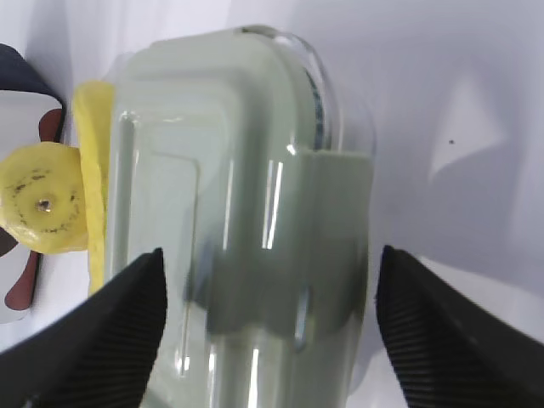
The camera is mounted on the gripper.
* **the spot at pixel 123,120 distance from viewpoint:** 5.5 inches
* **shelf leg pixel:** no shelf leg in this image
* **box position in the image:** 238,170
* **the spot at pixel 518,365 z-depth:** 2.6 inches
